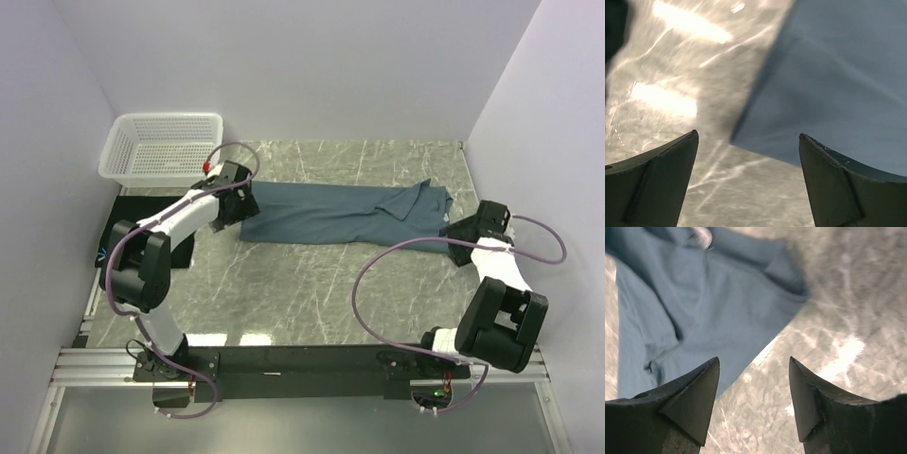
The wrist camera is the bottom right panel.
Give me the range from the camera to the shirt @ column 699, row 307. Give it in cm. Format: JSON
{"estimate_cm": 21.7}
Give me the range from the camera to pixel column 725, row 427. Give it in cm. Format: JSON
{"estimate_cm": 31.8}
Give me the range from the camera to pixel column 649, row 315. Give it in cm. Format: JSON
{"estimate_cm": 27.0}
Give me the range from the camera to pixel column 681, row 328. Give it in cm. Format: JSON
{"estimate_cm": 25.5}
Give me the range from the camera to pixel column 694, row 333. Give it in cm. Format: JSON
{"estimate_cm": 25.3}
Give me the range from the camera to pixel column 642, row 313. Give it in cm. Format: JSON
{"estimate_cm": 27.2}
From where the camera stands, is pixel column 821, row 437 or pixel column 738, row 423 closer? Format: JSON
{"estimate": "pixel column 821, row 437"}
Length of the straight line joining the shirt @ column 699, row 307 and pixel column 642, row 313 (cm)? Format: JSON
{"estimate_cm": 11.4}
